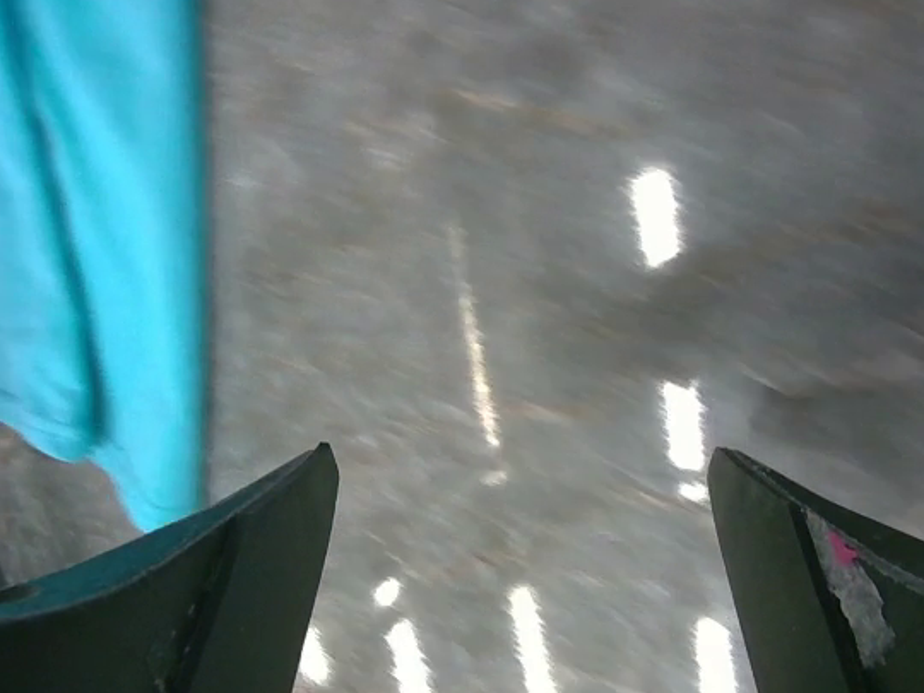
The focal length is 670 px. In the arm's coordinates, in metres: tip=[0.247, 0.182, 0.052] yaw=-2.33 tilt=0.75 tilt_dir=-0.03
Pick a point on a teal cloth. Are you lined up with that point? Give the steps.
Teal cloth: pixel (94, 67)
Going straight down, the gripper lands at: (600, 408)
Offset right in the picture ≈ -0.189 m
Offset up in the picture ≈ 0.094 m
Picture right, in the arm's axes = (cos(yaw), sin(yaw)) = (cos(-2.33), sin(-2.33)) = (-0.688, -0.725)
Picture up, in the arm's axes = (-sin(yaw), cos(yaw)) = (0.725, -0.688)
Move = offset right × picture right + offset up × picture up = -0.189 × (-0.688, -0.725) + 0.094 × (0.725, -0.688) = (0.198, 0.072) m
Target = tip + move = (0.247, 0.182) + (0.198, 0.072) = (0.445, 0.254) m
Length of the move = √(0.198² + 0.072²) = 0.211 m
Lined up (within 0.02 m)? 0.211 ≥ 0.02, so no
